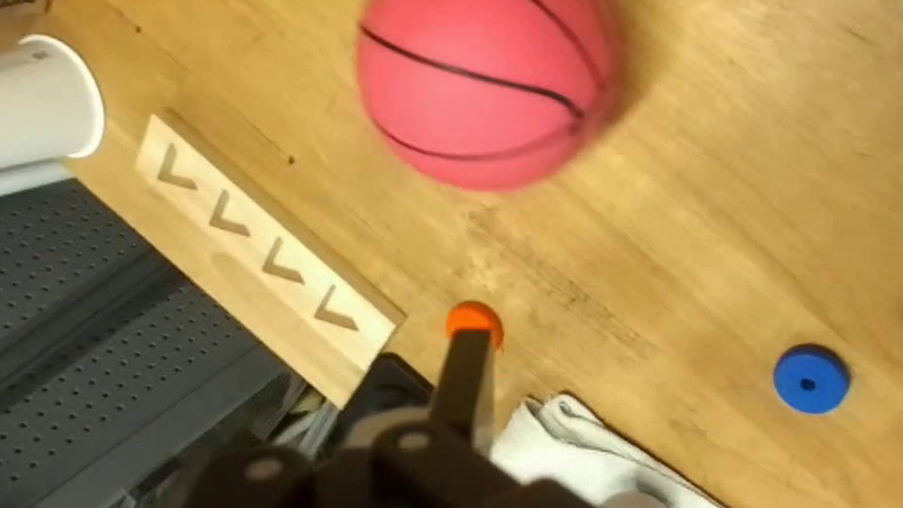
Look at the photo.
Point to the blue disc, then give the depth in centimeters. (x=810, y=377), 44.1 cm
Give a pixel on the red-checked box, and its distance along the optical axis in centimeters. not in view
